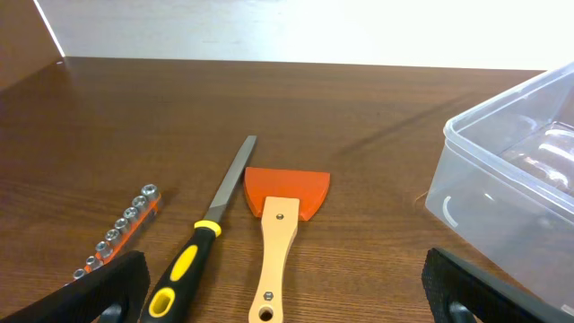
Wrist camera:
1. Using the container at pixel (500, 197) as the anchor, say whether the grey blade is right or left of it in the image.
left
2. What horizontal direction, left or right, takes the orange-bladed scraper to the container at pixel (500, 197) in this picture?
right
3. Would the gripper fingertips overshoot the orange-bladed scraper given a forward move of 100 mm?
no
